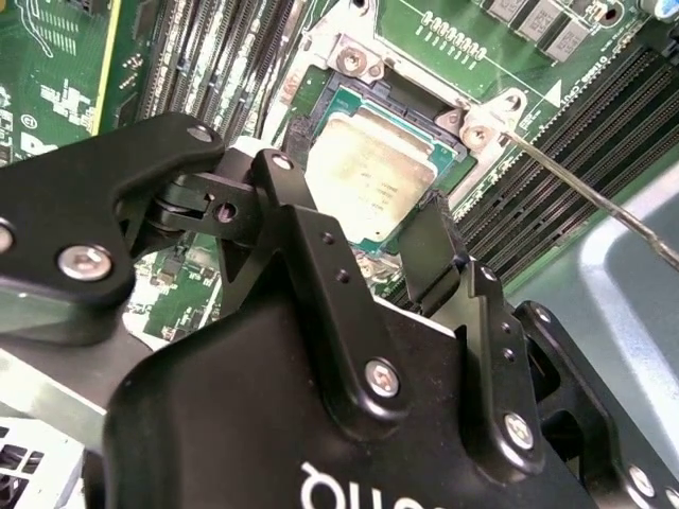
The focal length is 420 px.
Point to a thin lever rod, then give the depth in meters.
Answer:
(574, 181), 0.106 meters

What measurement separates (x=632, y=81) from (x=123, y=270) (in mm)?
147

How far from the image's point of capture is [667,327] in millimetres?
129

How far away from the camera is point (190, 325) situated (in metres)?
0.216

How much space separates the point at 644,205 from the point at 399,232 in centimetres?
8.9

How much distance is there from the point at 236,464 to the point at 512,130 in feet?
0.423

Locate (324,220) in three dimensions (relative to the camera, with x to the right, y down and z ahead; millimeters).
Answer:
(-3, -7, 95)

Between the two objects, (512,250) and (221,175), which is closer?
(221,175)

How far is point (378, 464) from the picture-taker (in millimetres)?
62

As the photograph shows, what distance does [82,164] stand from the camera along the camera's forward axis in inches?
3.04

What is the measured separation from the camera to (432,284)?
134 mm

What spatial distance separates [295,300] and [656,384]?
0.116 metres

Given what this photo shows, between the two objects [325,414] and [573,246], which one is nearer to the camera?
[325,414]

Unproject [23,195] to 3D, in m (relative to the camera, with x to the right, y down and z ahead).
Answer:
(-0.049, -0.009, 0.065)

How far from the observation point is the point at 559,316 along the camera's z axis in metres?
0.163

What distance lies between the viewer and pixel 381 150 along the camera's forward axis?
13.7cm

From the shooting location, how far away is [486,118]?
0.131 metres

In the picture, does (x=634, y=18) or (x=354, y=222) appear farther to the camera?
(x=354, y=222)
